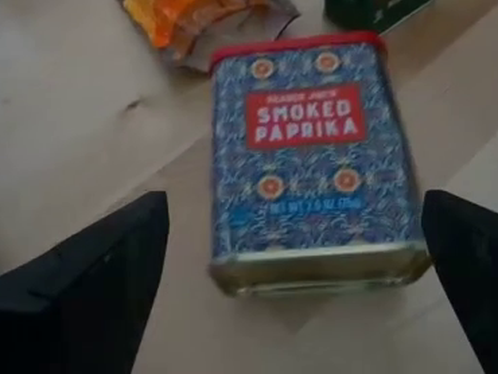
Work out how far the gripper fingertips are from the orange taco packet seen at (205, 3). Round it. 14 cm
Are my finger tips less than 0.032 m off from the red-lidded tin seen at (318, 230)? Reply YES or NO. YES
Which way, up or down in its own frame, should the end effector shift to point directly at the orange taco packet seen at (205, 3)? up
